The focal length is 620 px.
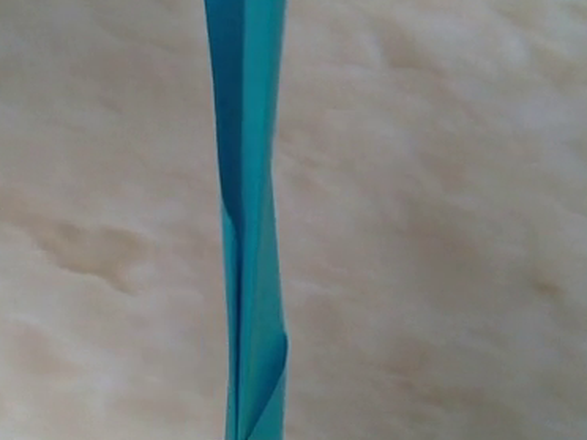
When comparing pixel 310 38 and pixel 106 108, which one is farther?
pixel 310 38

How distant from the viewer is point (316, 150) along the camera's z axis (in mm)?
321

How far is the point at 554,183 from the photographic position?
341 mm

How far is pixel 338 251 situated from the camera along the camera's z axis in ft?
0.99

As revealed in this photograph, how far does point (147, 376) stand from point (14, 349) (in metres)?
0.06

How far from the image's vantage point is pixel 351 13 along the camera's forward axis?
1.172 ft

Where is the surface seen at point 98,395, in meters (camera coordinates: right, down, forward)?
(-0.084, 0.075, 0.257)

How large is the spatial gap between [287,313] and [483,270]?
10.1cm

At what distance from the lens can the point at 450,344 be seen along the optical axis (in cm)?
29.7

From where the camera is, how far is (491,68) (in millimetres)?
361

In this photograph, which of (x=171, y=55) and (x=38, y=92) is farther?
(x=171, y=55)

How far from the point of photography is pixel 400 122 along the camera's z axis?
337 millimetres

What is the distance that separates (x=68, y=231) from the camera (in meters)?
0.28

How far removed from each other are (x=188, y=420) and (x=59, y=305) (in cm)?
7.7

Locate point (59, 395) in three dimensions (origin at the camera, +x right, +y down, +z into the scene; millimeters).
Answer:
(-100, 75, 254)

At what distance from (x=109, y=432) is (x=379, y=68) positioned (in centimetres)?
23.2

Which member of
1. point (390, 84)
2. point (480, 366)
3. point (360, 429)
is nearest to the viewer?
point (360, 429)
